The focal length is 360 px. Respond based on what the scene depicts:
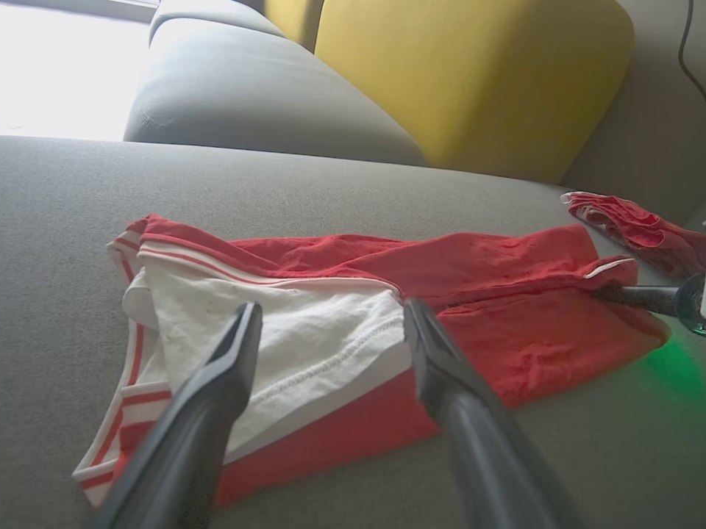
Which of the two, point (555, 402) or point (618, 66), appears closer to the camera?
point (555, 402)

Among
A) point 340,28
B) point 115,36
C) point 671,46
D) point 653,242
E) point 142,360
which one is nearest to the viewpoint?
point 142,360

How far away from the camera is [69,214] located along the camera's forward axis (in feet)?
0.819

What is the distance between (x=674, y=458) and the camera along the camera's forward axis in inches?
10.13

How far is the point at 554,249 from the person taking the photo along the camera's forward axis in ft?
1.161

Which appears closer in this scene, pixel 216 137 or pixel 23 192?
pixel 23 192

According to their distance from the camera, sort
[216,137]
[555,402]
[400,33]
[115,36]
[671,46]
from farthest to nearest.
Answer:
[115,36] > [400,33] > [671,46] > [216,137] > [555,402]

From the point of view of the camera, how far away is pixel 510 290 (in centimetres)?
29.2

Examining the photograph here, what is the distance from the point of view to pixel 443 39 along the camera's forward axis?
74.2 centimetres

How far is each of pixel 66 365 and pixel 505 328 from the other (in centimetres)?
27.3

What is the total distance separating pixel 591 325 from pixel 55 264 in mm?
395

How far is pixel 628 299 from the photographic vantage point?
312 millimetres

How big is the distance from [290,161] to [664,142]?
723 millimetres

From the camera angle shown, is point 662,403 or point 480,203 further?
point 480,203

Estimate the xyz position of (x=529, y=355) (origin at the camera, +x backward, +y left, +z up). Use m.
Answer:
(-0.252, -0.119, -0.062)

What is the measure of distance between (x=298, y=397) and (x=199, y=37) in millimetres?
1112

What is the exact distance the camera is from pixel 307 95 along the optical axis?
0.733m

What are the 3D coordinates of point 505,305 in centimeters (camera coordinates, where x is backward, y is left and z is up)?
(-28.3, -11.6, -3.1)

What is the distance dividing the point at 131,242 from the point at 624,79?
2.987ft

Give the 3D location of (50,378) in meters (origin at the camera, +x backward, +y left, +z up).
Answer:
(-0.163, 0.147, -0.056)

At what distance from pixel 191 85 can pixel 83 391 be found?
61.4 centimetres

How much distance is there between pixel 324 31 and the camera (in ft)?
4.247

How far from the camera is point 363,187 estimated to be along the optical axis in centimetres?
39.7
